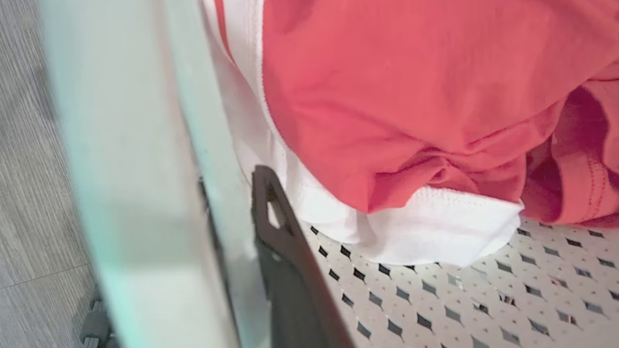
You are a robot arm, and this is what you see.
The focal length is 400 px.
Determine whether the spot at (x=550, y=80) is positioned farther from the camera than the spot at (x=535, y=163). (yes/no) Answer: no
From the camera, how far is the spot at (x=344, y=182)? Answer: 15.2 centimeters
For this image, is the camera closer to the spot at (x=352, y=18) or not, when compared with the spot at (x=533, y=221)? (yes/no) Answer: yes
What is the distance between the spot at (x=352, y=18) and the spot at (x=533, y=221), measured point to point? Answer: 14.0 centimeters
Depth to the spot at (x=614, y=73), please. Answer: 18.9 centimeters
